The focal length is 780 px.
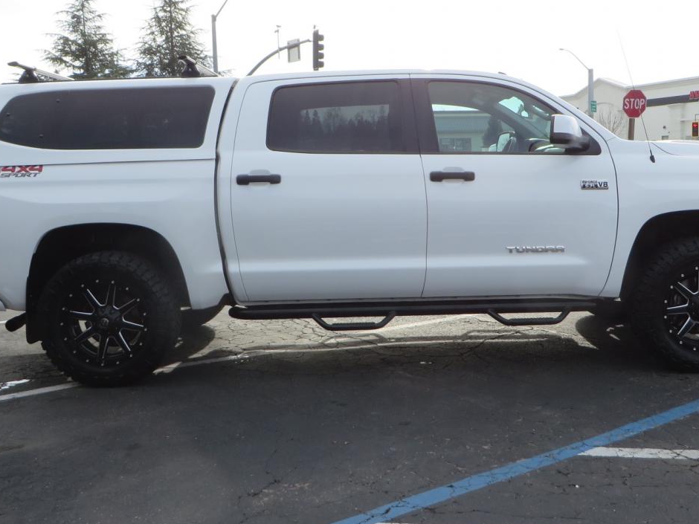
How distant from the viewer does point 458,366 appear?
18.3 ft

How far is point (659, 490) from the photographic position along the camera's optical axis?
3.41 m

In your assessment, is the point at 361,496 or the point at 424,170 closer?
the point at 361,496

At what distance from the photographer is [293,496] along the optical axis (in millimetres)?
3482

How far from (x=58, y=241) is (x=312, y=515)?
283 centimetres

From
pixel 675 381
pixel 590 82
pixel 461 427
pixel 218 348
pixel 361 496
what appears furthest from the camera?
pixel 590 82

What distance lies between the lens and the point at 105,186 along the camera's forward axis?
5009 mm

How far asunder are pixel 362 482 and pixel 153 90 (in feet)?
9.78

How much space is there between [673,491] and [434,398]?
66.2 inches

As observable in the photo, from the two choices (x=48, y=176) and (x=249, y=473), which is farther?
(x=48, y=176)

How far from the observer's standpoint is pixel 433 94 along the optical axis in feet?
16.8

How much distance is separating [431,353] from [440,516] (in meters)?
2.79

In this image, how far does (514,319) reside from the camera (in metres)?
5.09

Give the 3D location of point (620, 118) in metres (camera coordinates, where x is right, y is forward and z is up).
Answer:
(23.51, 66.60, 12.44)

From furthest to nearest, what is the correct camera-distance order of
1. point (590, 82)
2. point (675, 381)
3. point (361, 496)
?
point (590, 82) > point (675, 381) > point (361, 496)

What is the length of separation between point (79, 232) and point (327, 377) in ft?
6.27

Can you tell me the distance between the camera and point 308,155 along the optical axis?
5.00m

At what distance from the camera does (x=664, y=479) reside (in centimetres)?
352

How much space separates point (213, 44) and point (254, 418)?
72.2 ft

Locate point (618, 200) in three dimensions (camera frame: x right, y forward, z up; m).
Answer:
(1.74, 4.98, 0.40)

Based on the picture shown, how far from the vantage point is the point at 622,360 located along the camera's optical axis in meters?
5.60

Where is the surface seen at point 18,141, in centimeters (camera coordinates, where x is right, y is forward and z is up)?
(-215, 511, 78)
